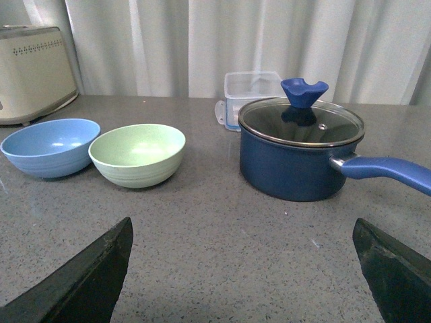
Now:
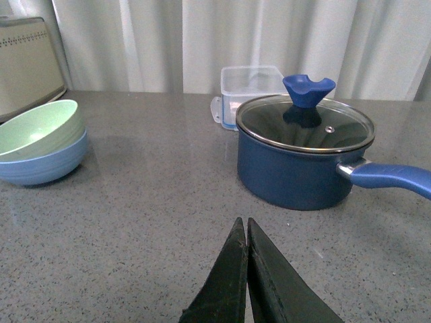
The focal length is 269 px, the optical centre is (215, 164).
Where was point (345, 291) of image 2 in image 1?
[335, 269]
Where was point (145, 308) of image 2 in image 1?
[157, 281]
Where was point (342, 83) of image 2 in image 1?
[340, 88]
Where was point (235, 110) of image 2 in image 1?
[237, 111]
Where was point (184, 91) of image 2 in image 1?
[190, 96]
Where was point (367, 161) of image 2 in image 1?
[357, 155]
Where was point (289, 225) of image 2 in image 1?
[286, 214]
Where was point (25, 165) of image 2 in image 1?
[47, 158]
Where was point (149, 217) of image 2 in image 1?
[159, 206]
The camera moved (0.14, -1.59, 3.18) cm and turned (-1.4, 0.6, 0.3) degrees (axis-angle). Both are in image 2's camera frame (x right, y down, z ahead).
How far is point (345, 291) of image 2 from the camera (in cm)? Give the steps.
In image 1: (335, 269)
Lens distortion: small
With the camera's turn undone = (335, 269) rotated by (1.4, -0.6, -0.3) degrees = (331, 260)
Parallax in y = 260 − 291 = -31 px
Pixels from centre = 260 − 164 = 96 px
Depth = (focal length × move down − pixels from centre × move ahead) ÷ parallax = (269 × (-1.59) − 96 × 3.18) ÷ (-31) = (-427.71 − 305.28) ÷ (-31) = -732.99 ÷ (-31) = 23.6 cm
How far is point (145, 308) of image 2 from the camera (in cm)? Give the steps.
In image 1: (157, 281)
Lens distortion: small
With the camera's turn undone = (157, 281) rotated by (1.4, -0.6, -0.3) degrees = (155, 274)
Parallax in y = 274 − 308 = -34 px
Pixels from centre = 274 − 164 = 110 px
Depth = (focal length × move down − pixels from centre × move ahead) ÷ parallax = (269 × (-1.59) − 110 × 3.18) ÷ (-34) = (-427.71 − 349.8) ÷ (-34) = -777.51 ÷ (-34) = 22.9 cm
